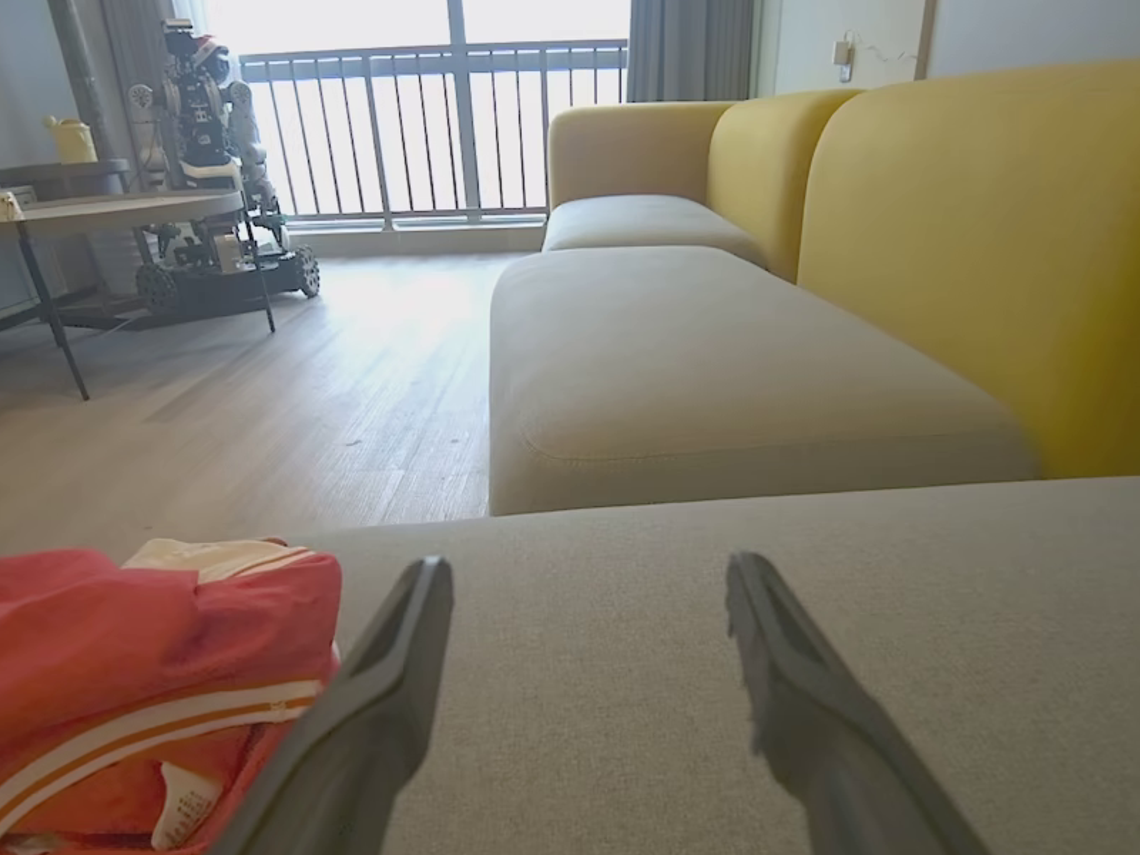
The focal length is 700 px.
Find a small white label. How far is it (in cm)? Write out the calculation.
Location: (195, 794)
Edge pixels: (182, 843), (192, 773)
Apparent size = √((192 − 182)² + (843 − 773)²) = 71 px
Physical size ≈ 2.4 cm
Distance from the camera = focal length × physical size ÷ apparent size = 700 × 2.4 ÷ 71 = 23.7 cm
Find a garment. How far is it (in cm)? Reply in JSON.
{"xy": [69, 716], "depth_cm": 23.9}
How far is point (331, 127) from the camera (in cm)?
313.0
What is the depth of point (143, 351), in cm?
208.0
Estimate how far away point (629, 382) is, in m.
0.77
